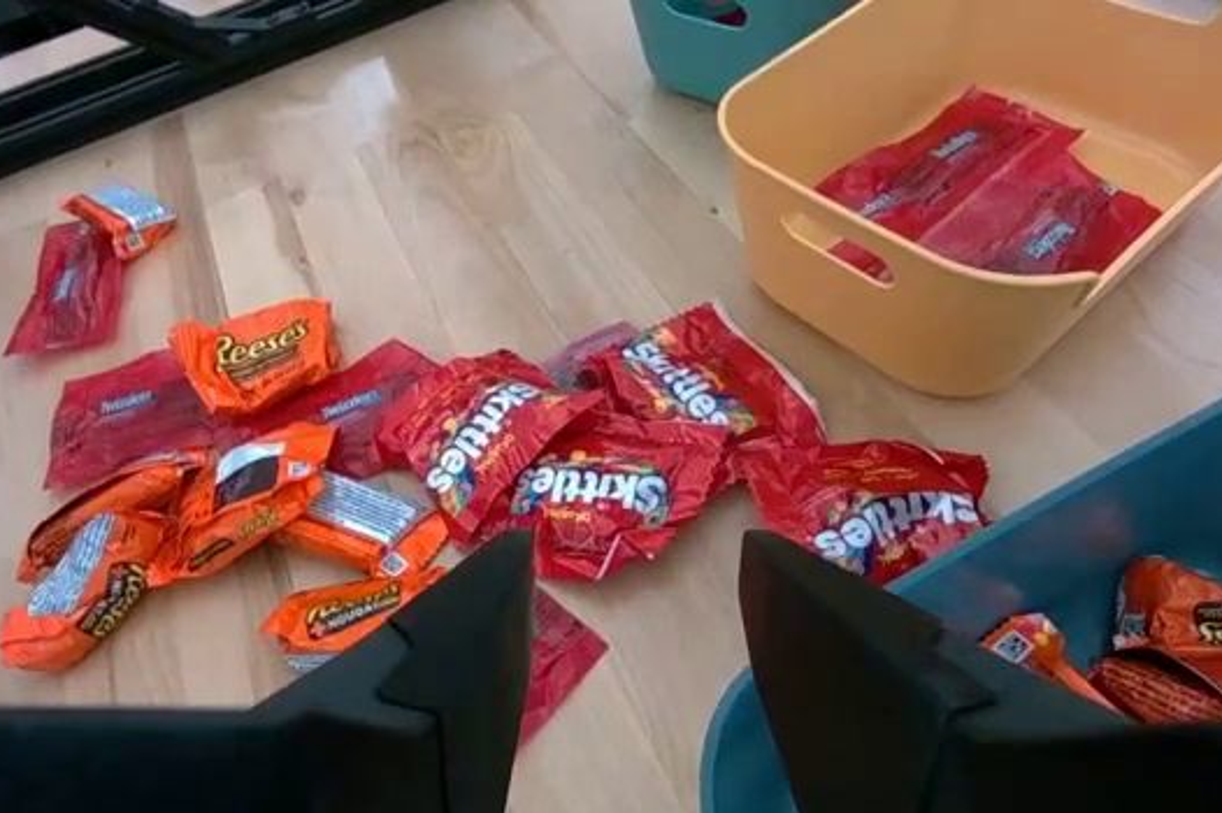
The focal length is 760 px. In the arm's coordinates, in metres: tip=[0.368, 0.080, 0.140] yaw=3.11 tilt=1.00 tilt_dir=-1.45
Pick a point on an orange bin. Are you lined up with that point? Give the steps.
Orange bin: at (939, 326)
Going straight down, the gripper lands at: (718, 765)
Error right in the picture ≈ 0.087 m
Error up in the picture ≈ 0.120 m
Picture right, in the arm's axes = (cos(yaw), sin(yaw)) = (cos(3.11), sin(3.11)) = (-1.000, 0.032)
Picture up, in the arm's axes = (-sin(yaw), cos(yaw)) = (-0.032, -1.000)
Move = error right × picture right + error up × picture up = 0.087 × (-1.000, 0.032) + 0.120 × (-0.032, -1.000) = (-0.091, -0.117) m
Target = tip + move = (0.368, 0.080) + (-0.091, -0.117) = (0.277, -0.037) m
Distance to move = √((-0.091)² + (-0.117)²) = 0.148 m
Lined up (within 0.02 m)? 0.148 ≥ 0.02, so no
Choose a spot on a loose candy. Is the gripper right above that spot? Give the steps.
Loose candy: at (519, 465)
Going straight down, the gripper lands at: (718, 765)
Error right in the picture ≈ -0.059 m
Error up in the picture ≈ 0.098 m
Picture right, in the arm's axes = (cos(yaw), sin(yaw)) = (cos(3.11), sin(3.11)) = (-1.000, 0.032)
Picture up, in the arm's axes = (-sin(yaw), cos(yaw)) = (-0.032, -1.000)
Move = error right × picture right + error up × picture up = -0.059 × (-1.000, 0.032) + 0.098 × (-0.032, -1.000) = (0.056, -0.100) m
Target = tip + move = (0.368, 0.080) + (0.056, -0.100) = (0.424, -0.020) m
Distance to move = √(0.056² + (-0.100)²) = 0.115 m
Lined up (within 0.02 m)? 0.115 ≥ 0.02, so no
